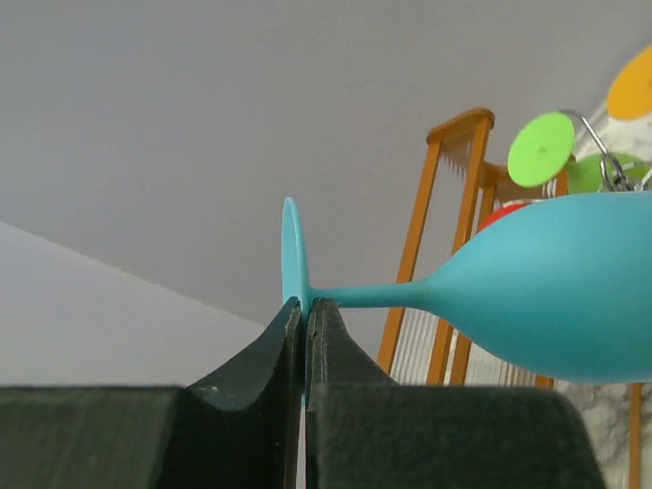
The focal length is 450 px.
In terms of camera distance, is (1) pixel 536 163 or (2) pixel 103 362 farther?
(2) pixel 103 362

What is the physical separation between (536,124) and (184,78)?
47.4 cm

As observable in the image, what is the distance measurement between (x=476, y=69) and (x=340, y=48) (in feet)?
0.784

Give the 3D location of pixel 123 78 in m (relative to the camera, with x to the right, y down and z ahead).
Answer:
(-0.283, -0.230, 0.622)

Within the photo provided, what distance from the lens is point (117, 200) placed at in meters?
0.694

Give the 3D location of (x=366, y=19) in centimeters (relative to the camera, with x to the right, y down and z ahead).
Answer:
(6.1, -33.4, 66.4)

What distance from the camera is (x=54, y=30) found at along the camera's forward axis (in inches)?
22.75

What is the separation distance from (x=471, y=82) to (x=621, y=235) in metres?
0.675

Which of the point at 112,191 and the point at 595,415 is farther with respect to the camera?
the point at 112,191

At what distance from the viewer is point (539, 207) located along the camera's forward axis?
16.9 centimetres

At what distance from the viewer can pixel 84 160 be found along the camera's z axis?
657mm

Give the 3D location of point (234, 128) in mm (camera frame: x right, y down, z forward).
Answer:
(-141, -178, 689)

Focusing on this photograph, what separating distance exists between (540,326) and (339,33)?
621 millimetres

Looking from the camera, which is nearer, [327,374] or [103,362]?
[327,374]

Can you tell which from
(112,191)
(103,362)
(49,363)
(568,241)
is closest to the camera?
(568,241)

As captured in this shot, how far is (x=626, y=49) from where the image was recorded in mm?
785

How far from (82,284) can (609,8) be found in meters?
0.971

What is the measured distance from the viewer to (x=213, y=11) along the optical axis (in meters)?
0.613

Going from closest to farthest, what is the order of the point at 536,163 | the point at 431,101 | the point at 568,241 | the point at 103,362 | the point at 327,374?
the point at 327,374 → the point at 568,241 → the point at 536,163 → the point at 103,362 → the point at 431,101

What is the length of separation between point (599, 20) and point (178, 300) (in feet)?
2.845

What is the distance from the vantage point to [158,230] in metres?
0.733

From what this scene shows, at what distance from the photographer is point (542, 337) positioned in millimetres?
149

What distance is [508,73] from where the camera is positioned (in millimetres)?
756
